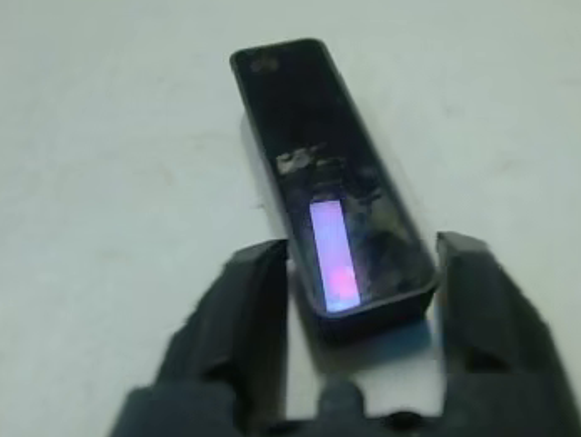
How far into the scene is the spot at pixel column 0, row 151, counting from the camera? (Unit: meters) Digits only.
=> 0.178
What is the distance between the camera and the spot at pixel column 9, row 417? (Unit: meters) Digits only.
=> 0.130
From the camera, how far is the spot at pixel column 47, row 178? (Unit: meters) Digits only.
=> 0.170
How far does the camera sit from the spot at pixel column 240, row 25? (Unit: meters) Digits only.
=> 0.202
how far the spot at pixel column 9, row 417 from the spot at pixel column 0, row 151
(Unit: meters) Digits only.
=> 0.089
